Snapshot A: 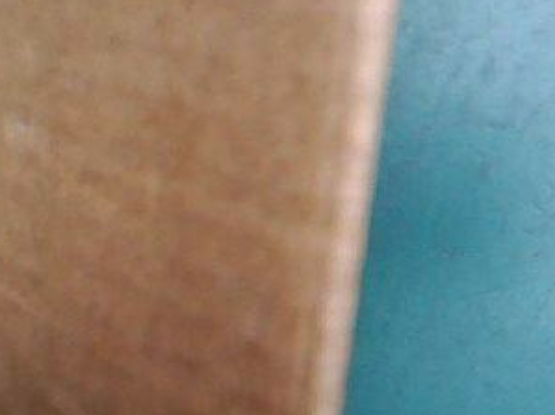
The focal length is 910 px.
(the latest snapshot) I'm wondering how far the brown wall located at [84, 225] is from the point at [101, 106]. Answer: ~12 mm
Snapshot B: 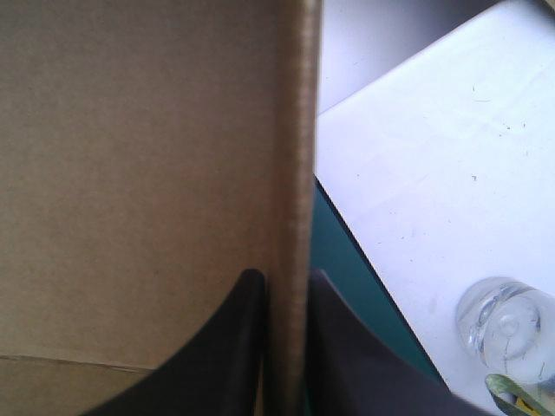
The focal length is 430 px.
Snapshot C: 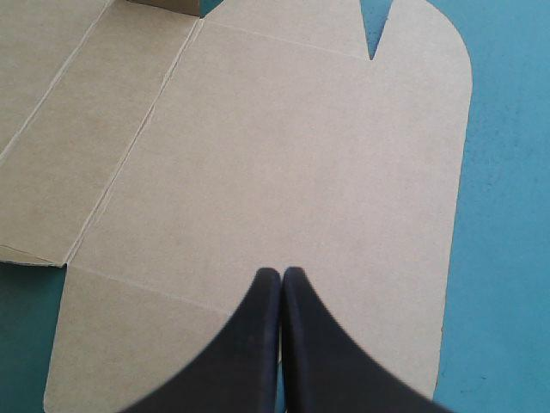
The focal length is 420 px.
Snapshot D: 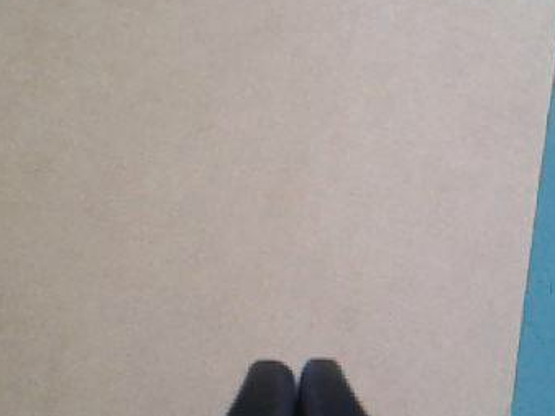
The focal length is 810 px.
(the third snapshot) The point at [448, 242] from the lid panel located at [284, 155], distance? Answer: Around 154 mm, point to point.
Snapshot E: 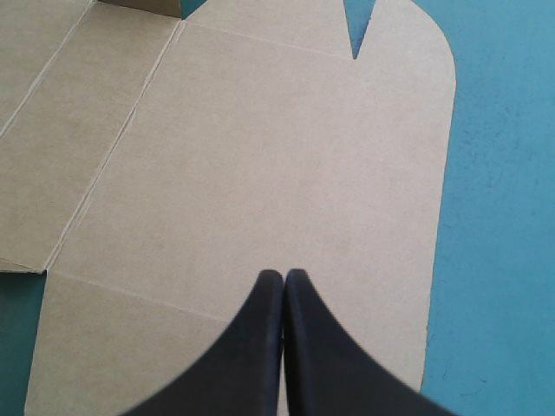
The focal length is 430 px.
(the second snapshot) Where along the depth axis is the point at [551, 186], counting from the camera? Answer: It's roughly 260 mm from the lens.
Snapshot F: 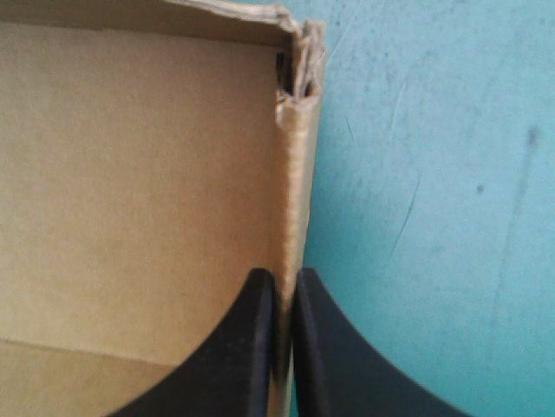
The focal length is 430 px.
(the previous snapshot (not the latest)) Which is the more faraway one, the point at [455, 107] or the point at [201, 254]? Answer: I think the point at [455, 107].
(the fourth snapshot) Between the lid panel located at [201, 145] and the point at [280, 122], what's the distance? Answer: 39 mm or so.
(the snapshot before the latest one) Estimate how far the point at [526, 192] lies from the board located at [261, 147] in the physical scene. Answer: Straight line: 233 mm.
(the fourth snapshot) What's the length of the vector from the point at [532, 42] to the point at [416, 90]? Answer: 70 mm
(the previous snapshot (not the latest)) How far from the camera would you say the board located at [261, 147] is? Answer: About 363 mm.
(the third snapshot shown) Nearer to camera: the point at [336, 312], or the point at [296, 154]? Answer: The point at [336, 312].
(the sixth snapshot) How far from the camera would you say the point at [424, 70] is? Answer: That's 225 mm.
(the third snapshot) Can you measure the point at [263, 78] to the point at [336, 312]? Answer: I get 228 mm.
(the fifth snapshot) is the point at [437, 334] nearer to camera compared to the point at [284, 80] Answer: Yes
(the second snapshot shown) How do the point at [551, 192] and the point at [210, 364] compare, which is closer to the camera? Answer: The point at [210, 364], it seems.
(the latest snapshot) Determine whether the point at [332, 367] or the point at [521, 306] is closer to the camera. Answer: The point at [332, 367] is the nearer one.
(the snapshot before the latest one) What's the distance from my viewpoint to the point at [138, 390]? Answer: Looks like 271 mm.
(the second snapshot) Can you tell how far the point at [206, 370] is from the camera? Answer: Somewhere near 72 mm.
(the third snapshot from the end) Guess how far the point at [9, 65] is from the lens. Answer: 384 mm from the camera.
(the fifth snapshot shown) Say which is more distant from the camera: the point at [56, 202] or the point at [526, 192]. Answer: The point at [526, 192].
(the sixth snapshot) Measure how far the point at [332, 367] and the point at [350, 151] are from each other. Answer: Looks like 167 mm.
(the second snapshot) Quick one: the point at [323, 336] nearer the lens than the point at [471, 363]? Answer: Yes
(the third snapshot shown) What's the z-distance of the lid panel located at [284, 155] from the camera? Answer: The depth is 375 mm.
